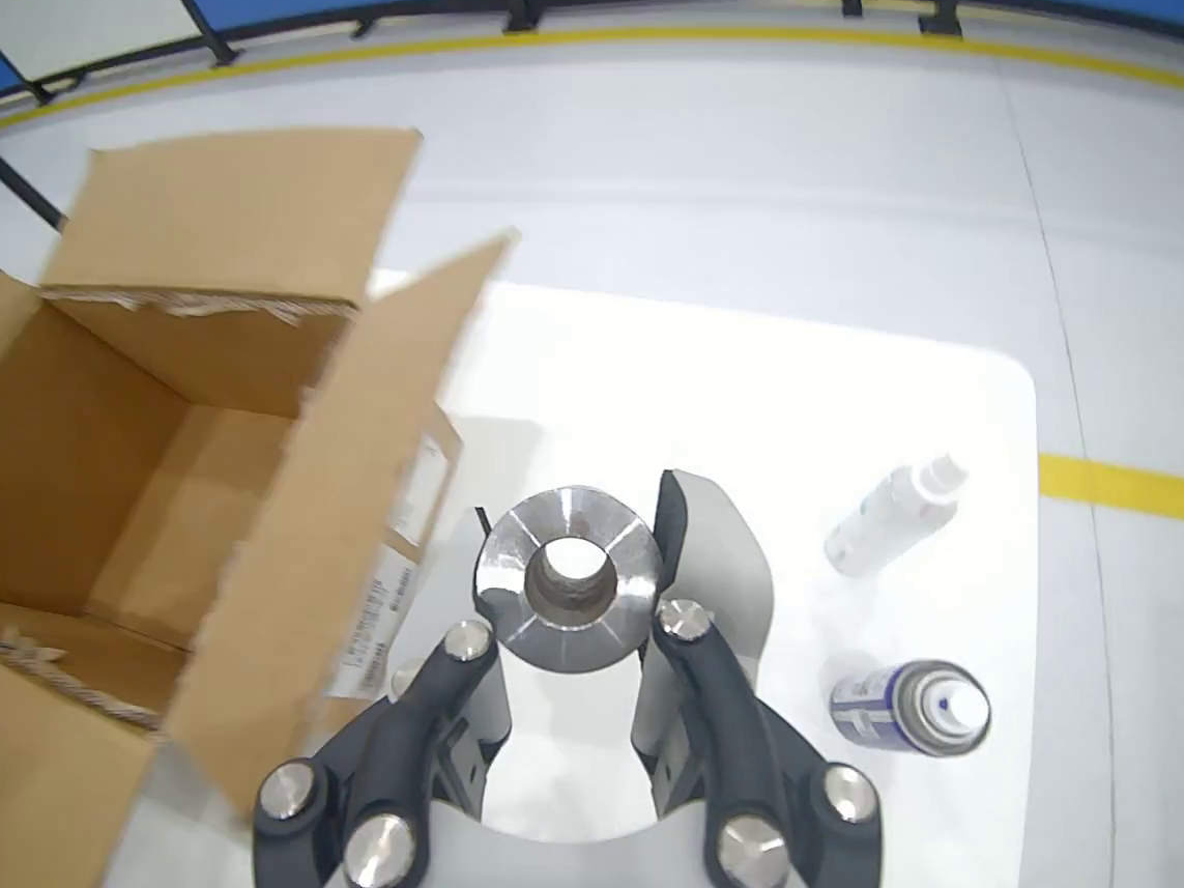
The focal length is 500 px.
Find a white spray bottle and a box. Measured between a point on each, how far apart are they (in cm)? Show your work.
White spray bottle: pixel (895, 518), depth ≈ 26.4 cm
Box: pixel (140, 482), depth ≈ 44.0 cm
Offset across the image ≈ 57.4 cm
Depth offset = 44.0 - 26.4 = 17.6 cm
Straight-line distance = √(offset across the image² + depth offset²) = √(57.4² + 17.6²) = 60.0 cm
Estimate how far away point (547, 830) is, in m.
0.305
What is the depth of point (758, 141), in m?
1.406
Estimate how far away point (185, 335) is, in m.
0.347
